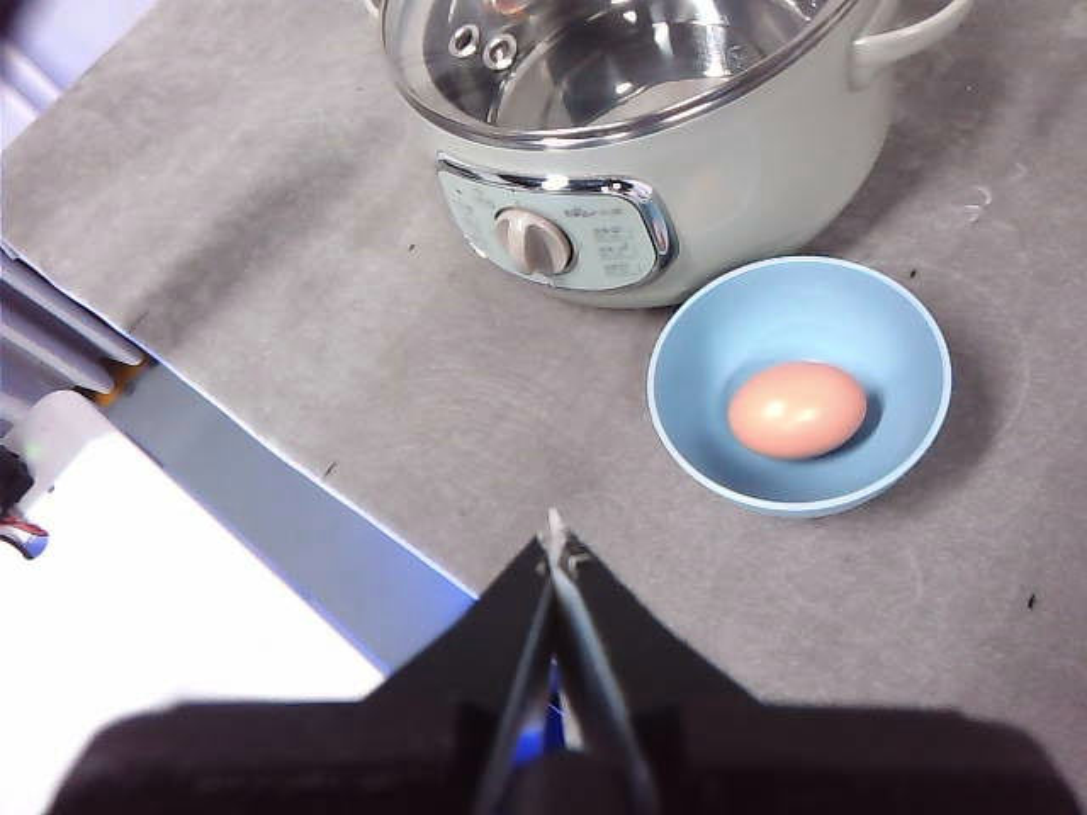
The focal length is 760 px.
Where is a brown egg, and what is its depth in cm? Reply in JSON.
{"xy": [799, 410], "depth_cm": 33.2}
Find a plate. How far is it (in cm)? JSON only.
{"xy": [712, 340], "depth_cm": 36.7}
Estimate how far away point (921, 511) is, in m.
0.33
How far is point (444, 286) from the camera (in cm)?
47.8
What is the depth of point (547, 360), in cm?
42.8
